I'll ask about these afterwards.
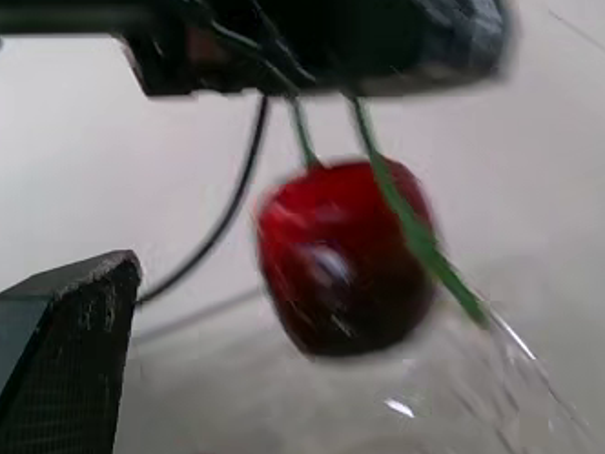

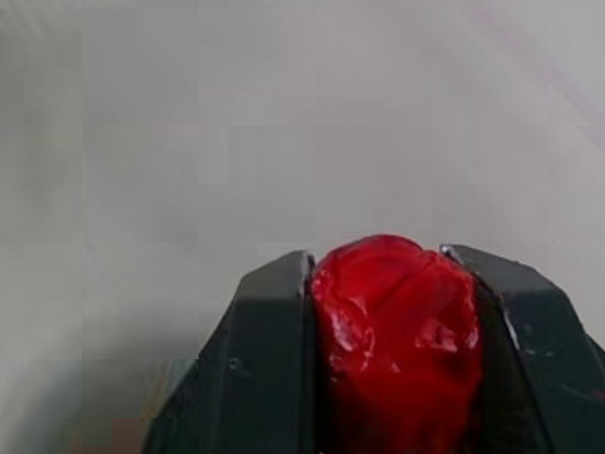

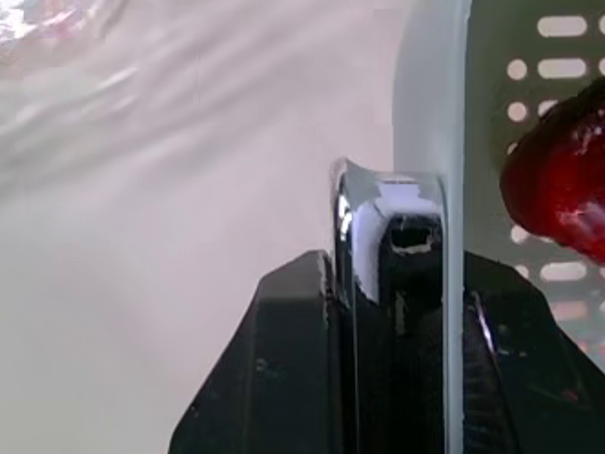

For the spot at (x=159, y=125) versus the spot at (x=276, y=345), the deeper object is the spot at (x=159, y=125).
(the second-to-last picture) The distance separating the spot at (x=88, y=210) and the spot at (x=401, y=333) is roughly eight inches.
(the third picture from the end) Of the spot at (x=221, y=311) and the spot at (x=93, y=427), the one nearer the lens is the spot at (x=93, y=427).
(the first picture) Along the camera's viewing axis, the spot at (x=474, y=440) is ten inches out.
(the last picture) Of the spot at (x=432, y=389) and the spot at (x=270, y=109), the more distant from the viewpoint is the spot at (x=270, y=109).
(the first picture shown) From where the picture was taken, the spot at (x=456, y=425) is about eleven inches away.
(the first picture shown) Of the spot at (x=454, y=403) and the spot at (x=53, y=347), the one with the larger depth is the spot at (x=454, y=403).
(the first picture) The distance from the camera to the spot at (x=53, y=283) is three inches.
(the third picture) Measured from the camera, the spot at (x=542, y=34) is five inches away.
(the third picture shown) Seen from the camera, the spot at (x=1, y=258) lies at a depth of nine inches.
